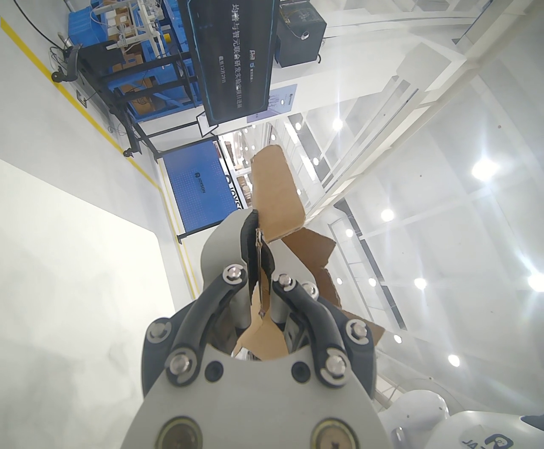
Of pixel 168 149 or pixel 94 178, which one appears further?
pixel 168 149

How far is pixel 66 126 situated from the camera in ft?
4.247

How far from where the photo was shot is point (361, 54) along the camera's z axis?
3.018 meters

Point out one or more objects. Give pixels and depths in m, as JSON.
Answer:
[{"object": "blue panel", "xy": [199, 187], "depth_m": 3.267}, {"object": "carton", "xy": [277, 191], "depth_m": 0.122}, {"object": "dark screen", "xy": [232, 55], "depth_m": 1.769}]

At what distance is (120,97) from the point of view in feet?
6.339

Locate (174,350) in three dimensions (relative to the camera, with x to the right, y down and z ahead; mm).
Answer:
(-26, 38, 61)

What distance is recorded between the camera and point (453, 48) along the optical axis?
2965 mm

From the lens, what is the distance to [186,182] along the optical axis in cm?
327.6

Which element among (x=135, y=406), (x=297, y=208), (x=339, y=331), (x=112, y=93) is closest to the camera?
(x=339, y=331)

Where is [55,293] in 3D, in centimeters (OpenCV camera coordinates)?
(-28.9, 9.3, 26.8)

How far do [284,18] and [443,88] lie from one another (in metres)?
3.063

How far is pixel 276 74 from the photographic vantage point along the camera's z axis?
2936 millimetres

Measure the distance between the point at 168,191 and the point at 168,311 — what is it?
303.6 cm

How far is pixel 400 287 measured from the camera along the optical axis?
4788 mm

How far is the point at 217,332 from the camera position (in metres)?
0.078

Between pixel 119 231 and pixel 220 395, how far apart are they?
21.56 inches

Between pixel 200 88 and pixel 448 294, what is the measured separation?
5424 mm

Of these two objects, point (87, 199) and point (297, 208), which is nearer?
point (297, 208)
